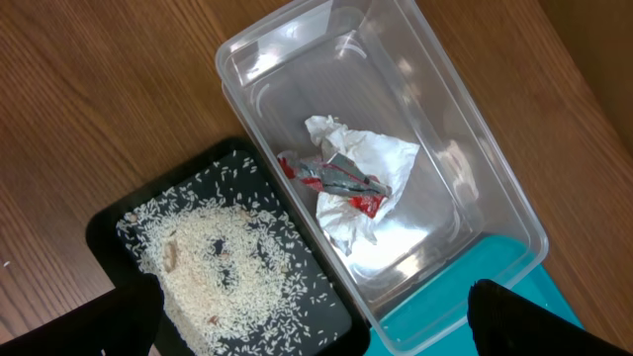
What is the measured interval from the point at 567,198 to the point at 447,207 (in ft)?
0.58

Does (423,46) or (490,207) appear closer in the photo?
(423,46)

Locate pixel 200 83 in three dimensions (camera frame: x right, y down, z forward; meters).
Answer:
(-0.134, -0.109, 0.366)

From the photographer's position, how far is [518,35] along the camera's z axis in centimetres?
42.5

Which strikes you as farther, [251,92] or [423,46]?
[251,92]

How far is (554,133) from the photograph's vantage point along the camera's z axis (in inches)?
16.84

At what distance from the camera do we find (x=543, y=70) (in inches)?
16.86

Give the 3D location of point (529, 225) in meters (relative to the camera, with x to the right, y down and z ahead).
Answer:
(0.202, 0.045, 0.303)

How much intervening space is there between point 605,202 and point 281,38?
18.79 inches

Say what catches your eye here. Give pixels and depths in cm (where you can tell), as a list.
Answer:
- clear plastic rectangular tub [298, 99]
- small red snack wrapper [336, 180]: 29.0 cm
- crumpled white paper napkin [391, 159]: 36.1 cm

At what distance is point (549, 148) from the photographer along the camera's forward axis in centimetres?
42.6

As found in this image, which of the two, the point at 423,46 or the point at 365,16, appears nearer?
the point at 423,46

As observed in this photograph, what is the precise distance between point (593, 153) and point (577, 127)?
4.4cm

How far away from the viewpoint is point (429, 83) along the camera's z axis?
13.28 inches

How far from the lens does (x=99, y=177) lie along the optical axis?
348 mm

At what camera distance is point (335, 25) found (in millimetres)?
354

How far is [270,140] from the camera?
37.3cm

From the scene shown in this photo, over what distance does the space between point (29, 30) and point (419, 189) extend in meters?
0.47
